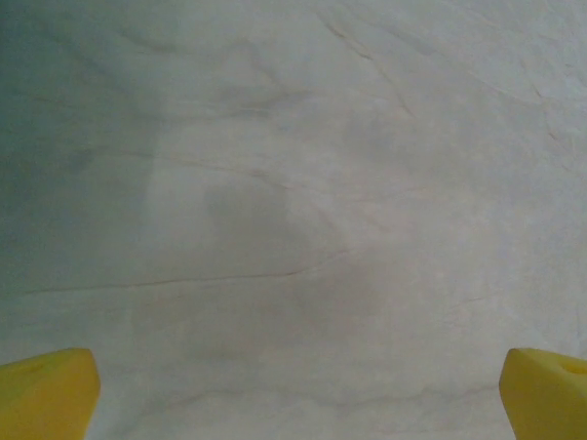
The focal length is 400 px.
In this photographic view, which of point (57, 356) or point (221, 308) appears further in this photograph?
point (221, 308)

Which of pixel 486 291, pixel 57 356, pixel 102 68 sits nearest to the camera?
pixel 57 356

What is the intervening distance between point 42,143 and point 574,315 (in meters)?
0.22

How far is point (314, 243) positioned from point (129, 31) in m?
0.10

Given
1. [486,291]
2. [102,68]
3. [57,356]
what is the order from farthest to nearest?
1. [486,291]
2. [102,68]
3. [57,356]

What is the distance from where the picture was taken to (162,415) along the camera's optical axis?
15.2 cm

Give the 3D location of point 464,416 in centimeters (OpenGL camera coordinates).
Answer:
(7.1, -8.2, -16.6)

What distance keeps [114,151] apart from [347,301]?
0.10 metres

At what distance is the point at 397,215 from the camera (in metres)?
0.16

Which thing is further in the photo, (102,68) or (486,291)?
(486,291)

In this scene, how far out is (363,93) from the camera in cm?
15.5

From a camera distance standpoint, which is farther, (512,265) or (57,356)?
(512,265)

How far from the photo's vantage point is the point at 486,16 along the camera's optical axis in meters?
0.16

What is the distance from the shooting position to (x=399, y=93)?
6.18 inches

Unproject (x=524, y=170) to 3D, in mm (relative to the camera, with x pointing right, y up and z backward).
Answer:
(95, 20, -164)

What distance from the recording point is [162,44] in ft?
0.48

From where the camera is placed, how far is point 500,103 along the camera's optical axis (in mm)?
162

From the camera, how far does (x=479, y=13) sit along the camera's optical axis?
15.9 centimetres

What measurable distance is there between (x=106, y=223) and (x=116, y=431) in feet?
0.26

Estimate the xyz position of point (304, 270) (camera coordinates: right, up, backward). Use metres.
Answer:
(0.004, -0.019, -0.156)

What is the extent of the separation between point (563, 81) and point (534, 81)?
0.01 metres

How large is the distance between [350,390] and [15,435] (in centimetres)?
11.9

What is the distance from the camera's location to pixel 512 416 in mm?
90
